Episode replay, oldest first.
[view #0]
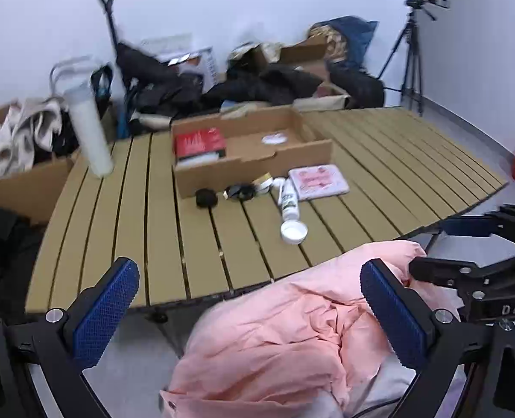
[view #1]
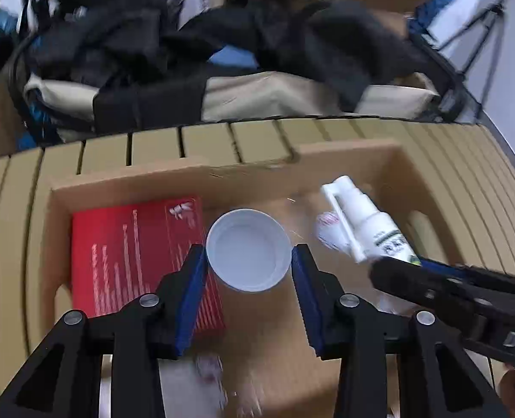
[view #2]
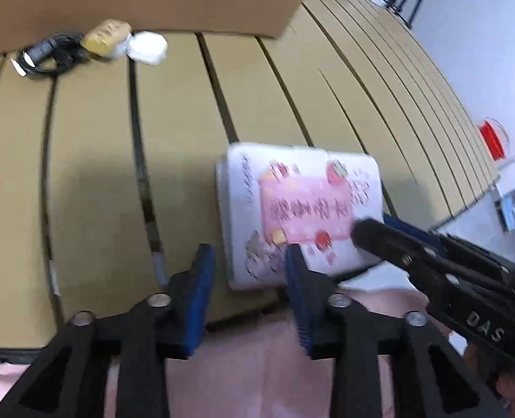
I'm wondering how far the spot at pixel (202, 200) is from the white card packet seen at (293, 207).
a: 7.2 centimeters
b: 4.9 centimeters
b
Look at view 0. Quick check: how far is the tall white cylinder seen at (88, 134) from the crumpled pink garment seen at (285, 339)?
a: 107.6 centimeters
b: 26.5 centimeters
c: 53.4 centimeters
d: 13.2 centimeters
c
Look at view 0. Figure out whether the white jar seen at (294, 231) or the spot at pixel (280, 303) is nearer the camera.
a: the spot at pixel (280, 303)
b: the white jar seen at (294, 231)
a
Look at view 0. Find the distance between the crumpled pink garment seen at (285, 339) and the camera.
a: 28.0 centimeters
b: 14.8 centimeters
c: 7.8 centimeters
a
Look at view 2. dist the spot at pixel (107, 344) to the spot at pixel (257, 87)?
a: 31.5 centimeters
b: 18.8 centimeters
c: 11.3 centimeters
b
